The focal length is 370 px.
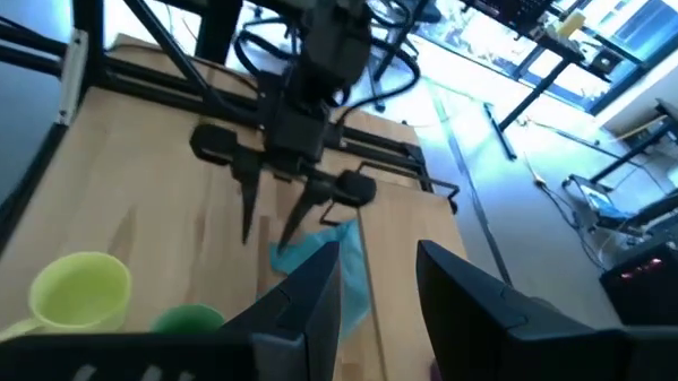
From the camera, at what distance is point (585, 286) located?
2.515 m

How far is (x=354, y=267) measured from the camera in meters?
0.662

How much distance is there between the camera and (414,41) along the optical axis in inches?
142.14

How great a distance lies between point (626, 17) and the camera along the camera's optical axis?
3.530 meters

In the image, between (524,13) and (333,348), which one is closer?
(333,348)

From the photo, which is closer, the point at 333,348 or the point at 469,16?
the point at 333,348

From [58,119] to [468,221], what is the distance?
2247mm

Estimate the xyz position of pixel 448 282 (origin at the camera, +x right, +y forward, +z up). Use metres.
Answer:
(0.024, 0.079, -0.020)

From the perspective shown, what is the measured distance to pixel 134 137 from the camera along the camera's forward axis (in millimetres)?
648

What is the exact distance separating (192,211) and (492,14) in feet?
7.263

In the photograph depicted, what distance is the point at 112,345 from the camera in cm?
3.5

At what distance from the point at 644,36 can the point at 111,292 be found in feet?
16.641

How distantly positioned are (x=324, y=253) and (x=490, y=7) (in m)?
2.465

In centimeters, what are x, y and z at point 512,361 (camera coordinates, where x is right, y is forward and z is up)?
(2.7, 5.6, -2.6)

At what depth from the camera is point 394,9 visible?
3.158 m

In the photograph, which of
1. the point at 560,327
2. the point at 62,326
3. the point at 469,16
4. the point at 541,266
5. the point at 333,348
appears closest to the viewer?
the point at 560,327

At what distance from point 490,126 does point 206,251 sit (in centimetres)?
339.5

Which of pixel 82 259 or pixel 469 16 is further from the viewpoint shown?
pixel 469 16

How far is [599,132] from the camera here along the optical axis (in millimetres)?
4514

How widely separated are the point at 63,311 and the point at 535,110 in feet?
14.786

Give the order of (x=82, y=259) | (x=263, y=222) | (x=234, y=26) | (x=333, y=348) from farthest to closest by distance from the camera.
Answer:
(x=234, y=26), (x=263, y=222), (x=82, y=259), (x=333, y=348)

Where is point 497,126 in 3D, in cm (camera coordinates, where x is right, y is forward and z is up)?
(152.6, 350.0, 61.9)

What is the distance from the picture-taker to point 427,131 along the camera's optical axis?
2902 mm
